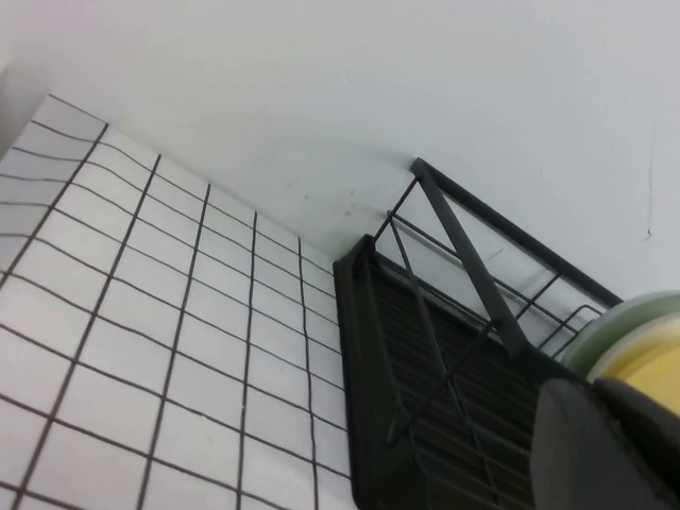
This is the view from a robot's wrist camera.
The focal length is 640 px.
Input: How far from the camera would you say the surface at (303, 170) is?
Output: 0.572 m.
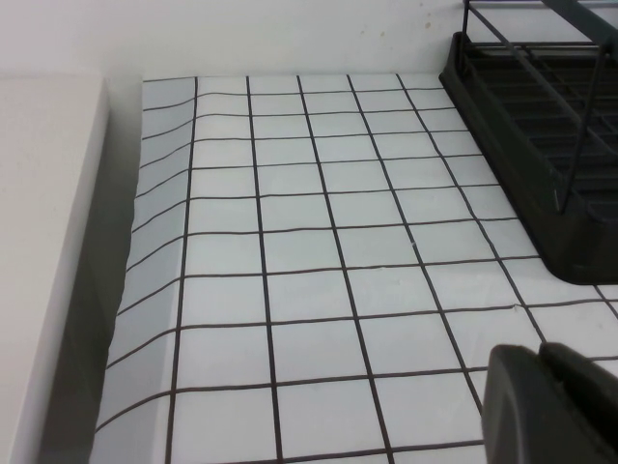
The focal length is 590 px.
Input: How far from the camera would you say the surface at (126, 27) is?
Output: 0.512 m.
